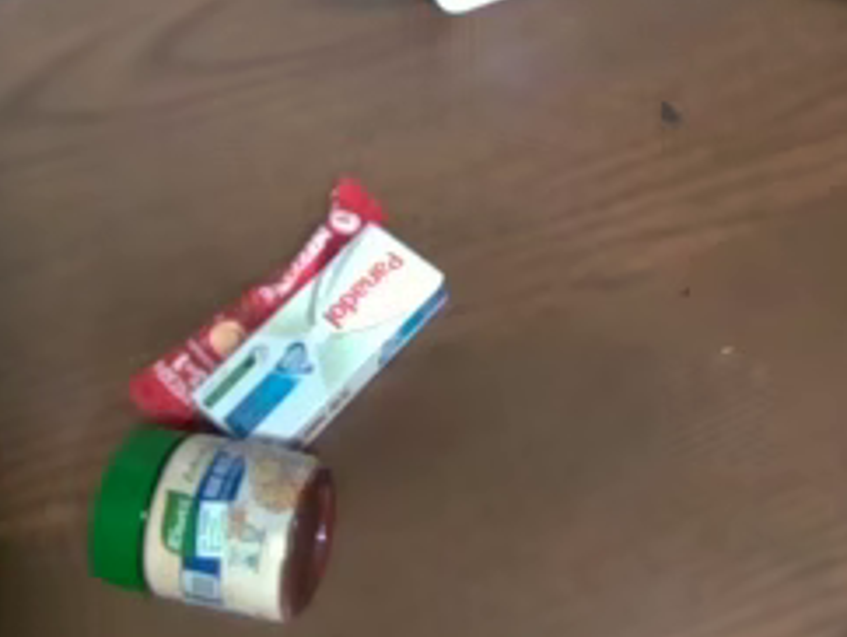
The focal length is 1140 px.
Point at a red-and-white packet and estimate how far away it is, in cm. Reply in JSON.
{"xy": [162, 386], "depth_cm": 54.0}
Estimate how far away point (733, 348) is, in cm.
53.9
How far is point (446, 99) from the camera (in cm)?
63.4
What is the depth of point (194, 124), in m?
0.639
